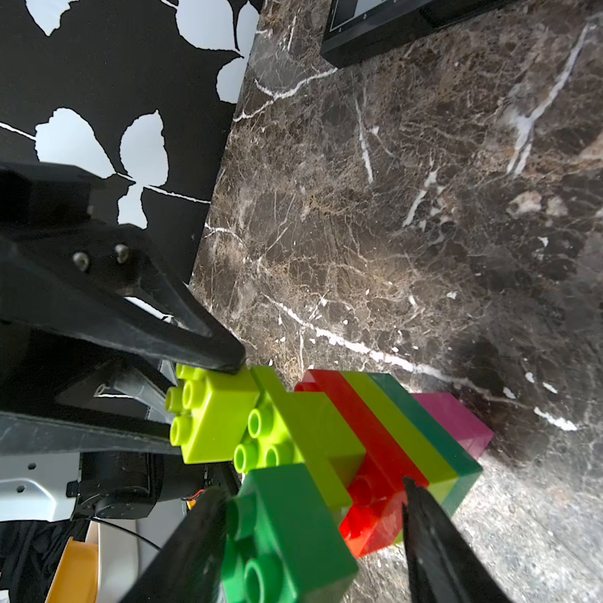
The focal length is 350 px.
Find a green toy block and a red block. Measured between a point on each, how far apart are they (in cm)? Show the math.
Green toy block: pixel (287, 556), depth: about 7.9 cm
Red block: pixel (373, 522), depth: about 11.8 cm
Offset in the image plane: about 3.1 cm
Depth offset = 11.8 - 7.9 = 3.9 cm
Distance = sqrt(offset in the image plane^2 + depth offset^2) = sqrt(3.1^2 + 3.9^2) = 5.0 cm
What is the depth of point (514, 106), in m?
0.20
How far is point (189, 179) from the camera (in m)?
0.59
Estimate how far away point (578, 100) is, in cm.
17.1
